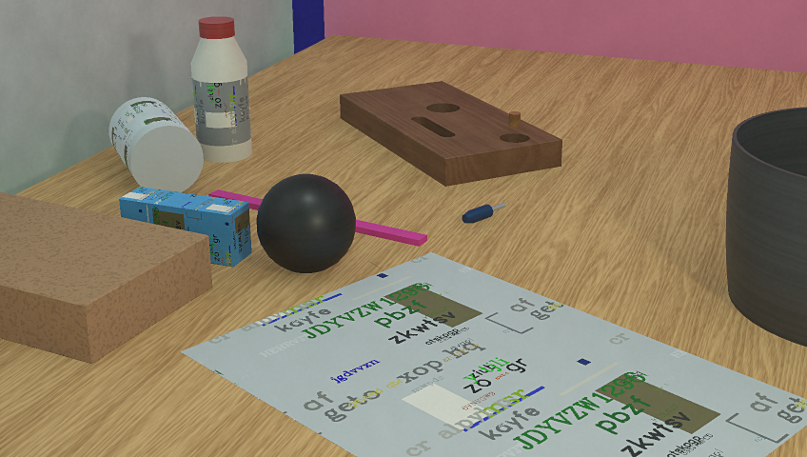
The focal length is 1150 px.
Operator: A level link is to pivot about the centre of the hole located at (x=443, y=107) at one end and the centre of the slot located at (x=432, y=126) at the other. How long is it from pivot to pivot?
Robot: around 60 millimeters
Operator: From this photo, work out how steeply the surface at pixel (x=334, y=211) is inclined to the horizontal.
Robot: around 62 degrees
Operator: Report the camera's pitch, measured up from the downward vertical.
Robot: around 68 degrees
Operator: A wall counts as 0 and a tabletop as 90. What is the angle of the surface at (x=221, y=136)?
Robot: around 0 degrees
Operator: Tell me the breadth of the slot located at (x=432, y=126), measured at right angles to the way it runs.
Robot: around 14 millimeters
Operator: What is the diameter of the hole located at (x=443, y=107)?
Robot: around 31 millimeters
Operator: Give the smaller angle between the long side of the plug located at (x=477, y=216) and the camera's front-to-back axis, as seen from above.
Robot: around 48 degrees
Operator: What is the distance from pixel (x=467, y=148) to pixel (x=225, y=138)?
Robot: around 210 millimeters
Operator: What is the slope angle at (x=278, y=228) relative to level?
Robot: around 77 degrees
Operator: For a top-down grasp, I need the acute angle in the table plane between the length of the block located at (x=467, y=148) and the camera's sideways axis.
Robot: around 64 degrees
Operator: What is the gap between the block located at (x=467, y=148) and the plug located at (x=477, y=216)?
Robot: around 67 millimeters
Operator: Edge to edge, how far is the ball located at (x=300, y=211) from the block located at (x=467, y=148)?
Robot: around 159 millimeters
